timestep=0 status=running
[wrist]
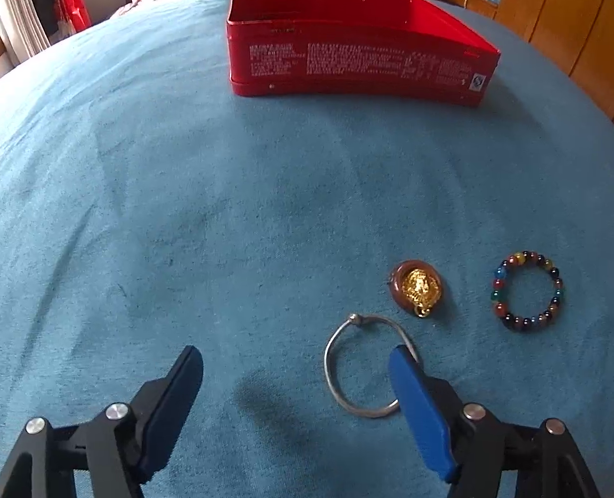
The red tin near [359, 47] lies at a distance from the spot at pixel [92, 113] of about 25.2 cm.
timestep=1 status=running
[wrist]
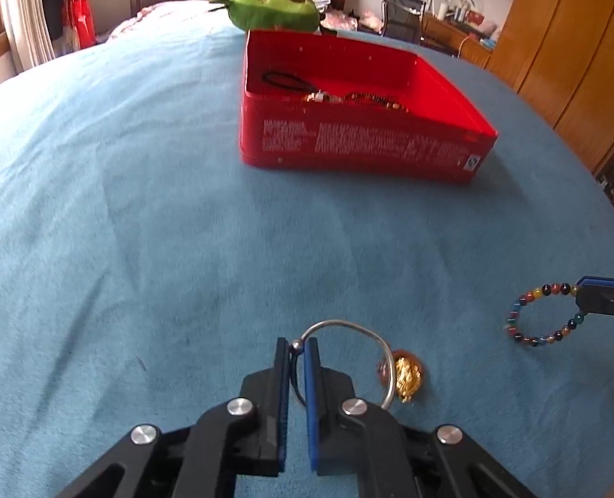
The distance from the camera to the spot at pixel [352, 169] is 27.4 cm.
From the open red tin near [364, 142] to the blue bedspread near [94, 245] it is 23.2 cm.
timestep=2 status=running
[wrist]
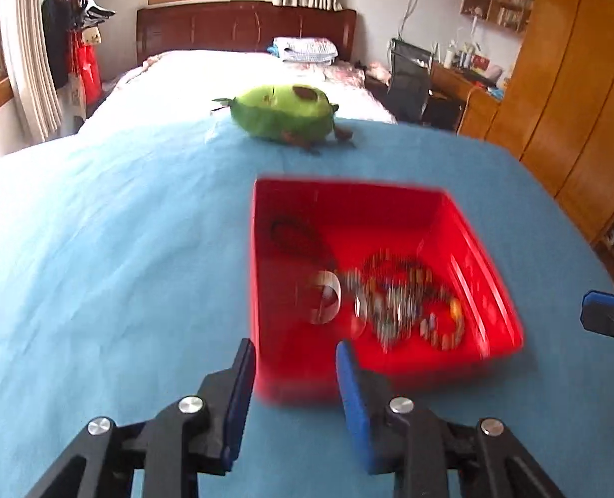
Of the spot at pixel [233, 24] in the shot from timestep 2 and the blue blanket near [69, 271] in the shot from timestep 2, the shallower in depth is the blue blanket near [69, 271] in the shot from timestep 2.
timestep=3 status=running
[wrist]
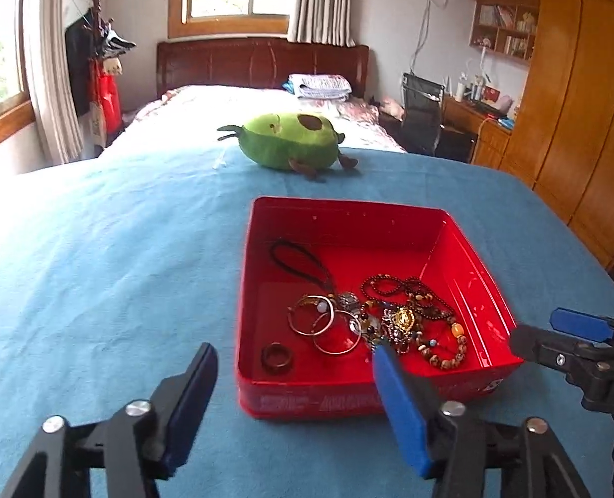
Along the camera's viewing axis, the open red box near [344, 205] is 36.6 cm out.
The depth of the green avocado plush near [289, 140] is 50.9 cm.
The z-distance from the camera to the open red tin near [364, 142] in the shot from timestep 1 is 25.1 cm.
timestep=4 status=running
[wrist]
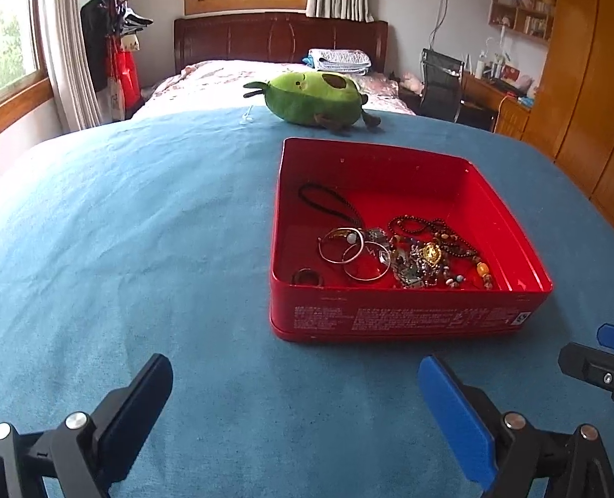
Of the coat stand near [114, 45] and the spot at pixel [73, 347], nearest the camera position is the spot at pixel [73, 347].
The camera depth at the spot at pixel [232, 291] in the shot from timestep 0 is 14.9 cm.
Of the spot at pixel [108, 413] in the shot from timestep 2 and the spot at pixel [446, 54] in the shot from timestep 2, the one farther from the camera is the spot at pixel [446, 54] in the shot from timestep 2.
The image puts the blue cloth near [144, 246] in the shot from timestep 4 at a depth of 30.2 cm.
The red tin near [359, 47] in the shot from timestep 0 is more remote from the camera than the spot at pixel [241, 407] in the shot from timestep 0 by 8.4 cm.
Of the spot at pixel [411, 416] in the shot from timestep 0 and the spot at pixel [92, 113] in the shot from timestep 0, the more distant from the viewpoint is the spot at pixel [92, 113] in the shot from timestep 0.
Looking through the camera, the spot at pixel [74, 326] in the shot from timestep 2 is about 24.4 cm away.
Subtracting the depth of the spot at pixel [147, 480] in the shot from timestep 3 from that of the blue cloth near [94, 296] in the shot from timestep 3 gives 24.3 cm.
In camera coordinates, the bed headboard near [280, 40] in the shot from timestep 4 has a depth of 217.0 cm.
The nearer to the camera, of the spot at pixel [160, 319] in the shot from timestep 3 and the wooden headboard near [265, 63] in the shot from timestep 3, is the spot at pixel [160, 319] in the shot from timestep 3.
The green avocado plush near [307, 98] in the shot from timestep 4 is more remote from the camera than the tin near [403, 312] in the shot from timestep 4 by 28.8 cm.
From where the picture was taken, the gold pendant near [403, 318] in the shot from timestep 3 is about 30.0 cm away.
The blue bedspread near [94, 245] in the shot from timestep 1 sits 18.8 cm from the camera.
